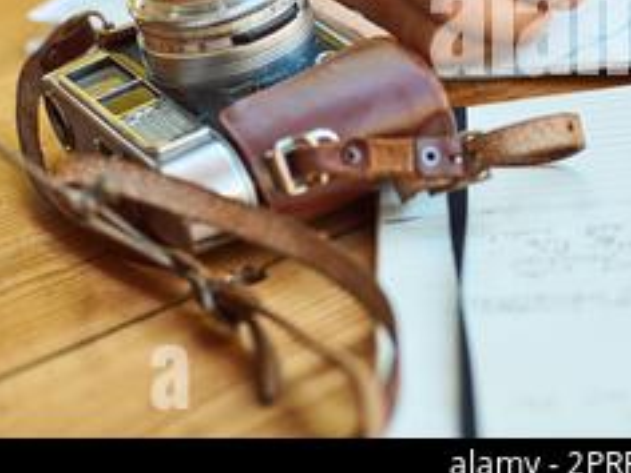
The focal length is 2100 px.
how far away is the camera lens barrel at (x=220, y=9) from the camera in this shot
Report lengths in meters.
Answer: It's roughly 0.574 meters from the lens.
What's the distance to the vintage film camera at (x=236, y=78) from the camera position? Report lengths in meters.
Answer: Roughly 0.584 meters.
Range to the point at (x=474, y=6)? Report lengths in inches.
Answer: About 25.6 inches from the camera.
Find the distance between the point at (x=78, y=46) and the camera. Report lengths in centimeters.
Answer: Approximately 62.3 centimeters.
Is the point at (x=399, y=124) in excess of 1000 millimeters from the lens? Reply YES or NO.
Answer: NO
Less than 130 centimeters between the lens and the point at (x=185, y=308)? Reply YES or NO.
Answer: YES
